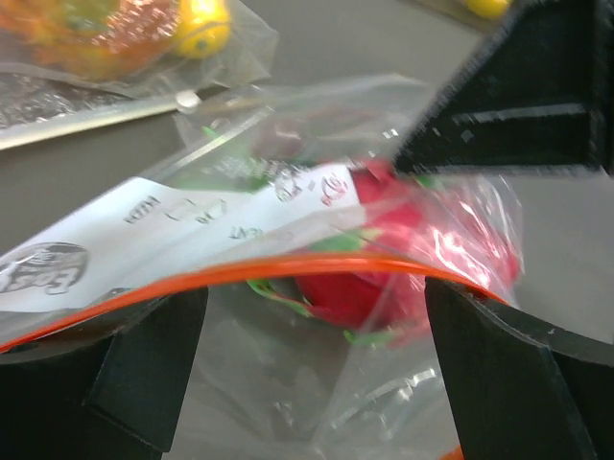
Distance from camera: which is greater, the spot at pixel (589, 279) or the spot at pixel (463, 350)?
The spot at pixel (589, 279) is further away.
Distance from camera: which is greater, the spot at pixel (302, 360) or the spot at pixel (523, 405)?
The spot at pixel (302, 360) is further away.
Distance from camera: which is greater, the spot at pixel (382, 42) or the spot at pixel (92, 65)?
The spot at pixel (382, 42) is further away.
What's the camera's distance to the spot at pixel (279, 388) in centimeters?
Its depth is about 21.0 cm.
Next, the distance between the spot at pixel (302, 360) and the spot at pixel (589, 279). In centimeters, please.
Approximately 24.1 cm.
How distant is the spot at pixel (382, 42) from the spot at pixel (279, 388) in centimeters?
Roughly 32.6 cm.
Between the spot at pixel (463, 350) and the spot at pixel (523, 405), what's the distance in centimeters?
roughly 3.2 cm
